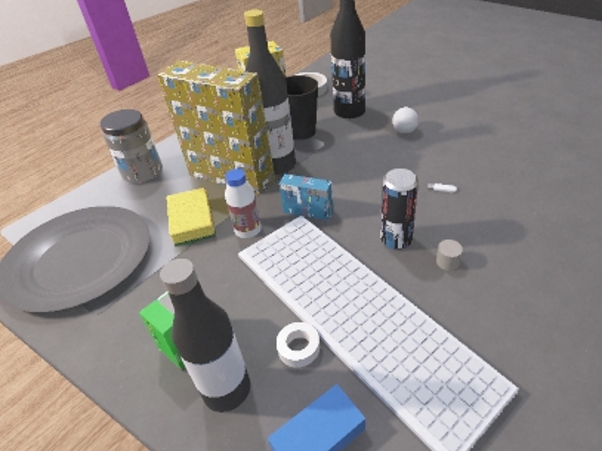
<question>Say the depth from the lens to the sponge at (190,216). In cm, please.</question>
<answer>~79.8 cm.</answer>
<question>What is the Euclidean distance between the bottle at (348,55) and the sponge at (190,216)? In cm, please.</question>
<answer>~46.8 cm.</answer>
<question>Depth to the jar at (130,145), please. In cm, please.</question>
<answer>~86.6 cm.</answer>
